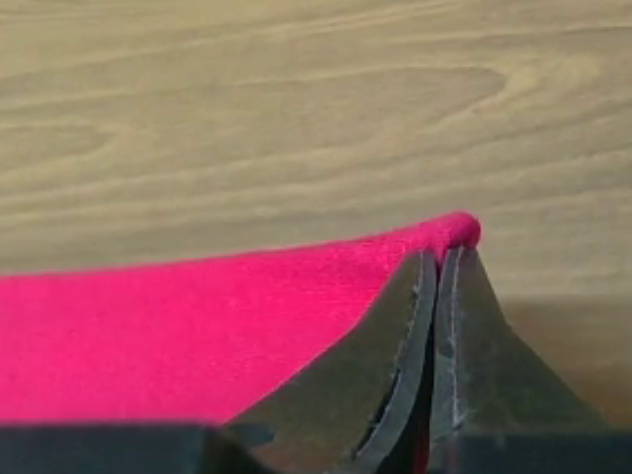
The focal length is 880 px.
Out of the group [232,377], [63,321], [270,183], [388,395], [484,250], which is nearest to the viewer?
[388,395]

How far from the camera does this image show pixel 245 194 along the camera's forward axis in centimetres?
29.4

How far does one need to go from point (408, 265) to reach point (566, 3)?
15.0cm

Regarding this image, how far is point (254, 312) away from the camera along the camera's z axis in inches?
10.61

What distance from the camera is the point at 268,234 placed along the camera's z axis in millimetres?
286

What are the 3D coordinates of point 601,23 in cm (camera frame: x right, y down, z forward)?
(8.3, -6.2, 24.3)

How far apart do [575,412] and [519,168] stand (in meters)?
0.173

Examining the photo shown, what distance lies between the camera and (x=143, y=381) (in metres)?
0.286

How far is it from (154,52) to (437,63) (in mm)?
116

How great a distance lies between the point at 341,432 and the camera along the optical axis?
77 mm

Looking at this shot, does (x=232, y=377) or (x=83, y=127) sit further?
(x=83, y=127)

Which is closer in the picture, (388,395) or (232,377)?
(388,395)

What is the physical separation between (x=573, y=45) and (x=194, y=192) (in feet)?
0.442

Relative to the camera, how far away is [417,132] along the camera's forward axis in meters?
0.266

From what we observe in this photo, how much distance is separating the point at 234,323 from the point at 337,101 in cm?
7.6

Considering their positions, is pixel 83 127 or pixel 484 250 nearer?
pixel 484 250

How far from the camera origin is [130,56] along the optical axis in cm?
34.0

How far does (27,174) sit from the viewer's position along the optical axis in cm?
35.0

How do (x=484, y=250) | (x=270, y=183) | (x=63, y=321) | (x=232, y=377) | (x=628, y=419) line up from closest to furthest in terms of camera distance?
1. (x=628, y=419)
2. (x=484, y=250)
3. (x=232, y=377)
4. (x=270, y=183)
5. (x=63, y=321)

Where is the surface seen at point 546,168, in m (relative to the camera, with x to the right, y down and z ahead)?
(0.065, -0.019, 0.242)

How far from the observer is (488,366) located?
0.305 ft

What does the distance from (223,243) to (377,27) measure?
0.086m

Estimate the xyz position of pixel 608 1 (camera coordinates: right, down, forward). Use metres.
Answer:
(0.085, -0.069, 0.244)
